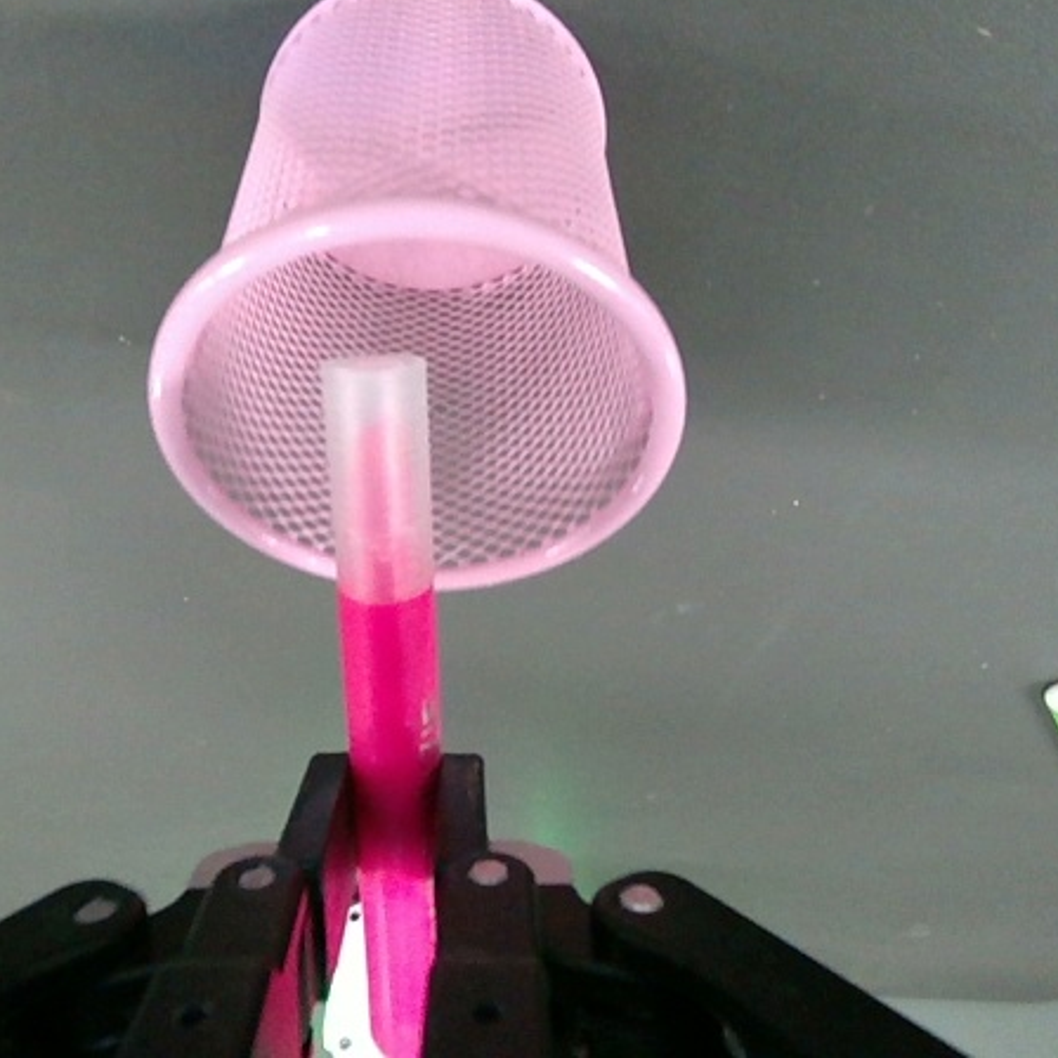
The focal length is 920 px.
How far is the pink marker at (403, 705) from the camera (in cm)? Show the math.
True span ≈ 1.5 cm
Edges: (345, 708), (439, 704)
Apparent span = √((439 - 345)² + (708 - 704)²) = 94 px
Distance = focal length × true span / apparent span = 920 × 1.5 / 94 = 14.7 cm
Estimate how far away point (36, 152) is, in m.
0.221
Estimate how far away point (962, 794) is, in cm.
50.3
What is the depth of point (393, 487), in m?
0.132
